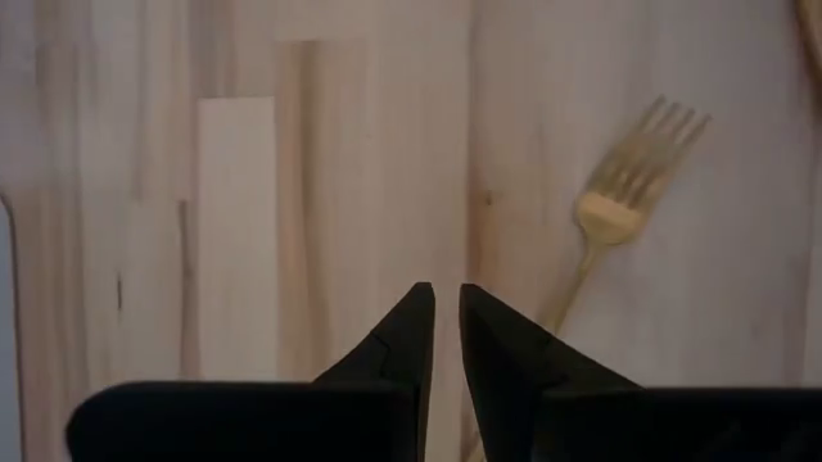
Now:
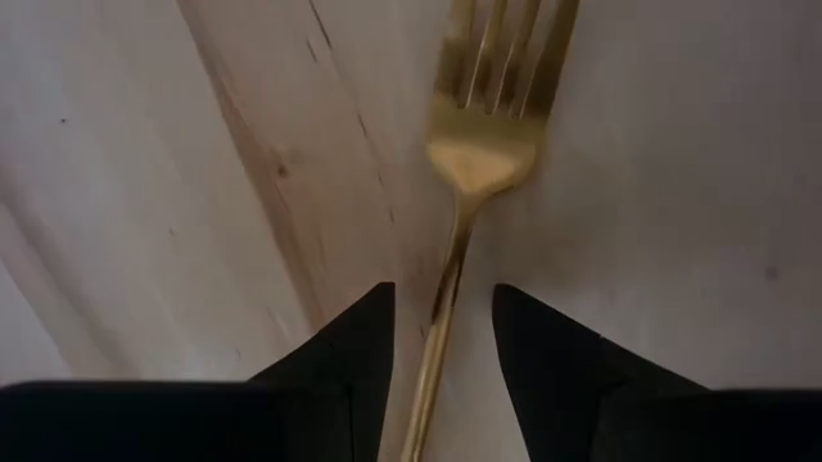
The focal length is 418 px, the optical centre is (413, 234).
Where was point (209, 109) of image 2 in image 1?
[460, 156]
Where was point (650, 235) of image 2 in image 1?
[689, 295]
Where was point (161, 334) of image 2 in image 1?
[358, 280]
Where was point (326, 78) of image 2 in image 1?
[533, 160]
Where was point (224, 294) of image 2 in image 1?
[416, 264]
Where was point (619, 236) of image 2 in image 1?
[671, 291]
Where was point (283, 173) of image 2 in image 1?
[488, 203]
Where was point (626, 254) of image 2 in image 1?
[673, 303]
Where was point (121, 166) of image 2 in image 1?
[390, 170]
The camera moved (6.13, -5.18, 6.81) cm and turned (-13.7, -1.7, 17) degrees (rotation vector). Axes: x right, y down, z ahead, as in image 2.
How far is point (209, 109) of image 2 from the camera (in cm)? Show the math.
In image 1: (460, 156)
Lens distortion: small
Without the rotation = (460, 156) rotated by (13.7, 1.7, -17) degrees = (434, 33)
Disparity in x = 434 - 209 = 225 px
Pixels from centre = 434 - 413 = 21 px
Depth = (focal length × move right - pixels from centre × move ahead) / disparity = (418 × 6.13 - 21 × 6.81) / 225 = (2562.34 - 143.01) / 225 = 2419.33 / 225 = 10.8 cm
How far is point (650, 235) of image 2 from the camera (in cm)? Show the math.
In image 1: (689, 295)
Lens distortion: small
Without the rotation = (689, 295) rotated by (13.7, 1.7, -17) degrees = (703, 108)
Disparity in y = 108 - 235 = -127 px
Pixels from centre = 108 - 234 = -126 px
Depth = (focal length × move down - pixels from centre × move ahead) / disparity = (418 × (-5.18) - (-126) × 6.81) / (-127) = (-2165.24 - (-858.06)) / (-127) = -1307.18 / (-127) = 10.3 cm
